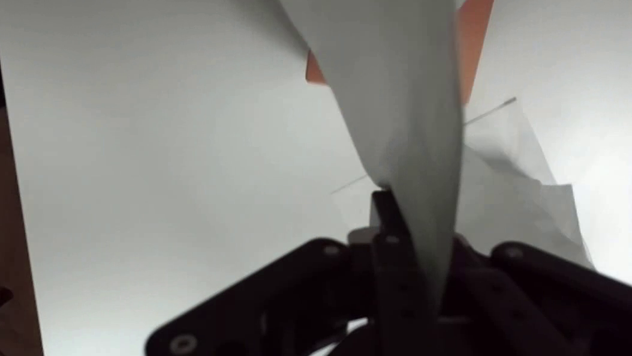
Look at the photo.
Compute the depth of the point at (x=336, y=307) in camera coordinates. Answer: 4.9in
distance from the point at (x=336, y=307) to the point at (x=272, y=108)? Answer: 13.5in
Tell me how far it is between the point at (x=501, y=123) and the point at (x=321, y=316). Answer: 14.1in
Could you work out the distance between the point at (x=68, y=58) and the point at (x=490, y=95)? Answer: 16.9in
